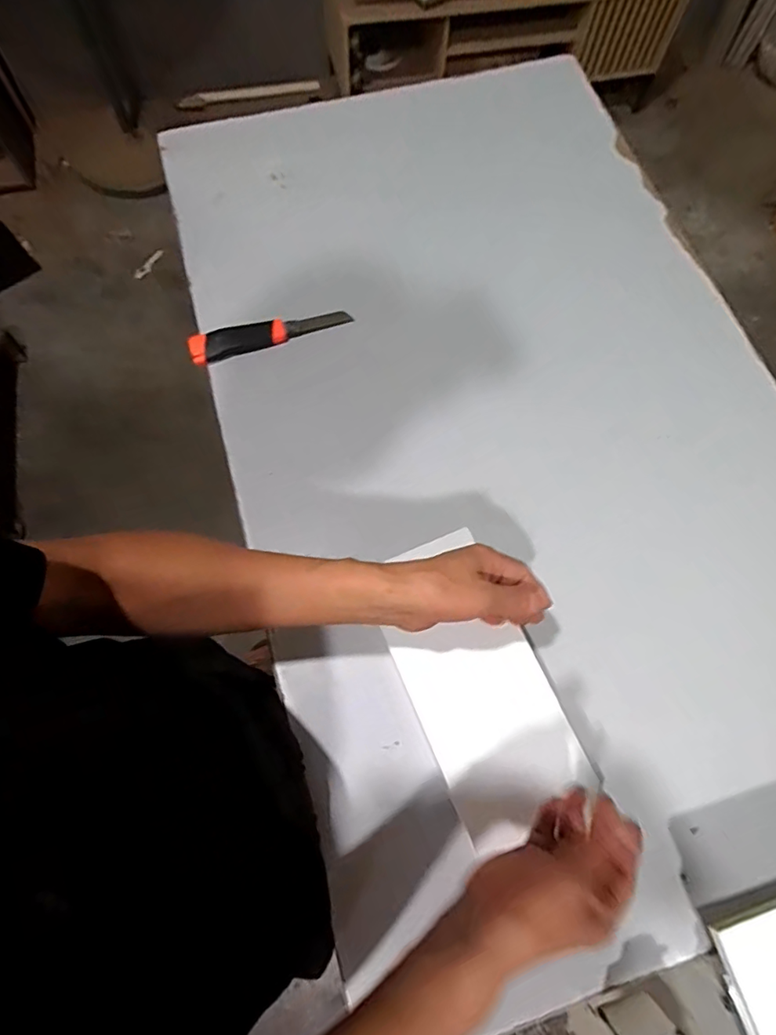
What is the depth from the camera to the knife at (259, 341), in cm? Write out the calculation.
Opposite edges: (188, 353), (349, 315)
Real size across the view ≈ 21.2 cm
Size in the image = √((349 - 188)² + (353 - 315)²) = 165 px
Focal length ≈ 530 px
Depth = focal length · real size / size in the image = 530 · 21.2 / 165 = 68.1 cm
